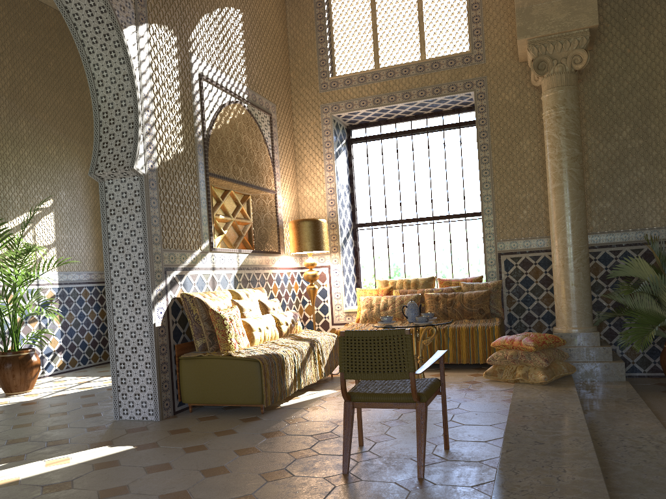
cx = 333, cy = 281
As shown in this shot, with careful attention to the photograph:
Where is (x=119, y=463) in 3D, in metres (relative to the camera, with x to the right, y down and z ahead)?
(-2.06, 1.76, 5.56)

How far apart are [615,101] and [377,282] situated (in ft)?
17.2

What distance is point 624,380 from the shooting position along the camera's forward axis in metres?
8.80

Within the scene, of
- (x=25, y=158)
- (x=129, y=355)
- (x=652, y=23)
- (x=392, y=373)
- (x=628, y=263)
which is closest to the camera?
(x=392, y=373)

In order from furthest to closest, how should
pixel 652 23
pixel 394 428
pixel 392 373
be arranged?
pixel 652 23, pixel 394 428, pixel 392 373

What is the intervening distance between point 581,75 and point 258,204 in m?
6.00

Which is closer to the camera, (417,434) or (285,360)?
(417,434)

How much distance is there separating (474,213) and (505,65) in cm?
282

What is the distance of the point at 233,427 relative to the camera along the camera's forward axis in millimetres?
6665

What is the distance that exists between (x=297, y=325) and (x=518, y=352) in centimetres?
349

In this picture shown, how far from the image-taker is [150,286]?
7.20 meters

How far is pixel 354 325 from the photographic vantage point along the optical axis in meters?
10.6

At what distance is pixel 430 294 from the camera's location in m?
10.4

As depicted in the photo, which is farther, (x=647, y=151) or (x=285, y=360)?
(x=647, y=151)

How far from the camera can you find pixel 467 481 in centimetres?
449

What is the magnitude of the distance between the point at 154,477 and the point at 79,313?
28.9ft

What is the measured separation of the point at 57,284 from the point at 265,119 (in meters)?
5.78

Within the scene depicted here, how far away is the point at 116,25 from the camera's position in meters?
6.92

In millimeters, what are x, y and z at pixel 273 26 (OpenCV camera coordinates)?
(-1164, -4998, 11261)

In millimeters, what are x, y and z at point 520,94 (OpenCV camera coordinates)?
(3397, -3391, 10425)

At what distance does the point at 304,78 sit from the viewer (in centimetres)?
1181

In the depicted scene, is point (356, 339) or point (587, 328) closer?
point (356, 339)

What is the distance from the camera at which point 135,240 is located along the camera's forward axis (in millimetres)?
7281
